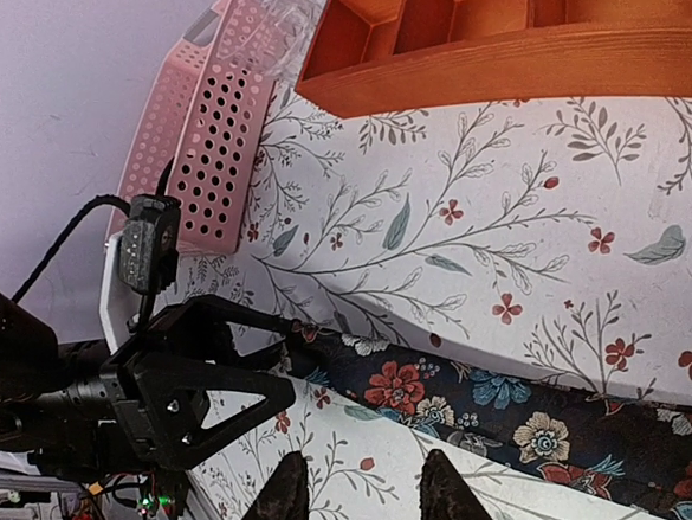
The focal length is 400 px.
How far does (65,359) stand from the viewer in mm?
217

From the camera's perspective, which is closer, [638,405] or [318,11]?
[638,405]

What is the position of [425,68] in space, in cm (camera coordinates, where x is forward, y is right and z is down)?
(19.3, 4.1, -10.1)

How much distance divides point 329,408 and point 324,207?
0.138m

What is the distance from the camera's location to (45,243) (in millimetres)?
462

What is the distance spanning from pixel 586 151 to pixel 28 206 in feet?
2.009

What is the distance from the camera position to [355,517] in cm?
20.9

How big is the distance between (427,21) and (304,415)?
26.8 centimetres

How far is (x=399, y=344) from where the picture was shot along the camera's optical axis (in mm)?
219

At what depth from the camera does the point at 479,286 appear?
19.2 cm

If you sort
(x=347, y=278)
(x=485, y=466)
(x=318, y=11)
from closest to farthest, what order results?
(x=485, y=466), (x=347, y=278), (x=318, y=11)

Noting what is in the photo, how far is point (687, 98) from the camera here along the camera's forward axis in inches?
5.08

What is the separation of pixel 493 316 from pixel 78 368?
25.0 centimetres

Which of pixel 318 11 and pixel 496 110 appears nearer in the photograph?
pixel 496 110

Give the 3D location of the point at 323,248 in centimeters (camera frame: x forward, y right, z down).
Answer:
(28.1, -1.6, -0.8)

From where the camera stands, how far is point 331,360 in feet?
0.712

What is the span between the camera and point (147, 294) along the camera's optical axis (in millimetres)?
208

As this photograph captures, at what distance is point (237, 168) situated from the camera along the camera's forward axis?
1.182ft

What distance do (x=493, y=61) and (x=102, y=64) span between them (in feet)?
1.704

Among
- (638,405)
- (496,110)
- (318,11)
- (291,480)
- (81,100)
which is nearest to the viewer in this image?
(291,480)

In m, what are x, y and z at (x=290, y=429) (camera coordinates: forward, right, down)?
(0.264, -0.039, 0.118)

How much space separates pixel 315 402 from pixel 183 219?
0.184m

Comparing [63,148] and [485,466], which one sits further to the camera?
[63,148]
